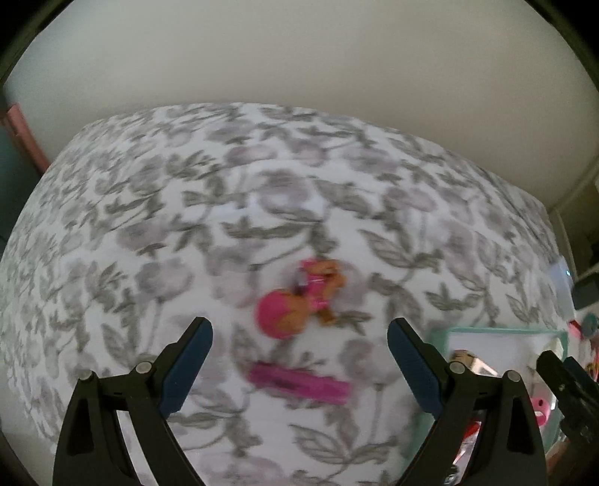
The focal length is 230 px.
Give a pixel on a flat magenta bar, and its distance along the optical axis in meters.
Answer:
[299,383], 0.161 meters

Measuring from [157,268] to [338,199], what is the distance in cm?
20.2

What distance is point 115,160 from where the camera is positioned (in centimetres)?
28.4

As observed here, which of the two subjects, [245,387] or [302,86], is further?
[302,86]

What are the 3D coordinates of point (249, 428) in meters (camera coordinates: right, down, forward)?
(-0.041, 0.143, 0.149)

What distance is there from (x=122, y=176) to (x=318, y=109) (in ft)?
1.150

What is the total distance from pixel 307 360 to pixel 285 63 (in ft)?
1.397

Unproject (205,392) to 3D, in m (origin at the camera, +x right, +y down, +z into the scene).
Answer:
(-0.079, 0.115, 0.161)

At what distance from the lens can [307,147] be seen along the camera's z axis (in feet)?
0.924

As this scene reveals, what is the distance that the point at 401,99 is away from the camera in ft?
0.964

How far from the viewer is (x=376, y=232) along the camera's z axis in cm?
22.9

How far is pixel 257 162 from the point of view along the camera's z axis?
0.264 metres

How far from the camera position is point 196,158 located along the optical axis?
0.274 meters

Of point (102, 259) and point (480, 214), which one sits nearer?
point (102, 259)

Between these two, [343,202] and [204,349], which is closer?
[204,349]

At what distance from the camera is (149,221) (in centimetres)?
21.8

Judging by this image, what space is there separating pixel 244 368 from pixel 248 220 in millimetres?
143

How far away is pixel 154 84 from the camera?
1.065 feet
